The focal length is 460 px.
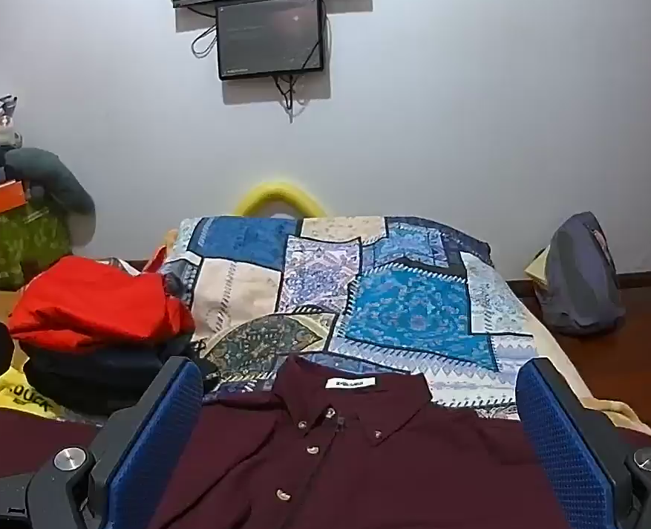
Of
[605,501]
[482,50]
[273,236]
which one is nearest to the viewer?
[605,501]

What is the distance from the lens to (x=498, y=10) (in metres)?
1.417

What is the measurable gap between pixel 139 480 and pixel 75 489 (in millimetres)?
14

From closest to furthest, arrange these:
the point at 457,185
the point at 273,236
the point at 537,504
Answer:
the point at 537,504 < the point at 273,236 < the point at 457,185

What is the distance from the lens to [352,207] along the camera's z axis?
1.766m

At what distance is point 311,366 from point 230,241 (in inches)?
17.85

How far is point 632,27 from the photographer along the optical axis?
1361 mm

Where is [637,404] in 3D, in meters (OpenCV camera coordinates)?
(0.934, 0.438, 1.112)

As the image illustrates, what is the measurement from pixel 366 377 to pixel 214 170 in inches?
53.62

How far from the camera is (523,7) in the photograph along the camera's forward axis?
4.596 feet

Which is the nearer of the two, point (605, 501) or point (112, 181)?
point (605, 501)

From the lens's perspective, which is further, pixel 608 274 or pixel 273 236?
pixel 608 274

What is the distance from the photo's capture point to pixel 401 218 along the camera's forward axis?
43.10 inches

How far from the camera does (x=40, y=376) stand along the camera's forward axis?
1.915 feet

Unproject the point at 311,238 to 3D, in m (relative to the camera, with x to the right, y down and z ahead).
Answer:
(-0.033, -0.059, 1.059)

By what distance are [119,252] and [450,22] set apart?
167.0cm

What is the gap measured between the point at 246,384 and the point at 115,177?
4.957 feet

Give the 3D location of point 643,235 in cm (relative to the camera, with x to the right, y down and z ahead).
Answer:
(141.5, -11.8, 169.0)

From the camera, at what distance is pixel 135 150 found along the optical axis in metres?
1.744

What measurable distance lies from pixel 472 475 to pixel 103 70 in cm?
190.1

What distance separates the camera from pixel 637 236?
5.566 ft

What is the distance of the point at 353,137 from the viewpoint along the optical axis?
5.452 ft

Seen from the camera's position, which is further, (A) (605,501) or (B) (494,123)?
(B) (494,123)
